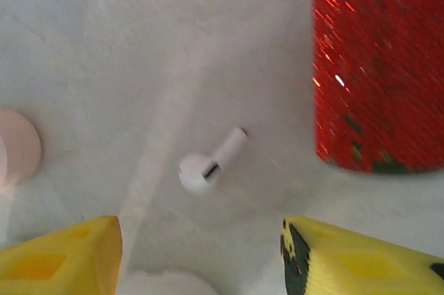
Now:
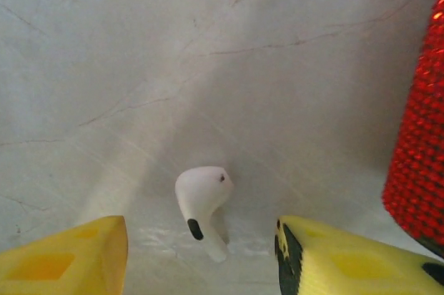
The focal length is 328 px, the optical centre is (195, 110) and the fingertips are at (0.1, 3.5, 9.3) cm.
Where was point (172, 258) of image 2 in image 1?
[193, 229]
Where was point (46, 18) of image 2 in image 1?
[95, 64]
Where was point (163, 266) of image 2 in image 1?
[188, 236]
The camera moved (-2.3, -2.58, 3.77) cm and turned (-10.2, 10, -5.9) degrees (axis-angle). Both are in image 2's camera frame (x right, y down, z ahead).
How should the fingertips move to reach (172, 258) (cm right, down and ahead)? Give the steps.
Match in image 1: (193, 229)
Lens distortion: small
With the camera's turn undone = (193, 229) rotated by (10.2, -10, 5.9) degrees = (127, 164)
Parallax in y = 164 - 258 = -94 px
Pixels from centre = 164 - 110 = 54 px
Depth = (focal length * move down - pixels from centre * move ahead) / parallax = (328 * (-2.58) - 54 * 3.77) / (-94) = (-846.24 - 203.58) / (-94) = -1049.82 / (-94) = 11.2 cm
Right of the camera = (x - centre x) * depth / focal length = (172 - 195) * 11.2 / 328 = -0.8 cm
Down from the camera = (y - centre y) * depth / focal length = (258 - 110) * 11.2 / 328 = 5.1 cm
From the fingertips = (right, down, depth) - fingertips = (-0.8, 5.1, 11.2) - (0.1, 3.5, 9.3) = (-0.9, 1.6, 1.9) cm
Between the fingers? no
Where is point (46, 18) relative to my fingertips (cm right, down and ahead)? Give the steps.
Match in image 1: (95, 64)
Lens distortion: small
With the camera's turn undone = (95, 64) rotated by (10.2, -10, 5.9) degrees = (31, -18)
Parallax in y = -18 - 18 = -36 px
Pixels from centre = -18 - 110 = -128 px
Depth = (focal length * move down - pixels from centre * move ahead) / parallax = (328 * (-2.58) - (-128) * 3.77) / (-36) = (-846.24 - (-482.56)) / (-36) = -363.68 / (-36) = 10.1 cm
Right of the camera = (x - centre x) * depth / focal length = (46 - 195) * 10.1 / 328 = -4.6 cm
Down from the camera = (y - centre y) * depth / focal length = (18 - 110) * 10.1 / 328 = -2.8 cm
From the fingertips = (right, down, depth) - fingertips = (-4.6, -2.8, 10.1) - (0.1, 3.5, 9.3) = (-4.7, -6.3, 0.8) cm
Between the fingers? no
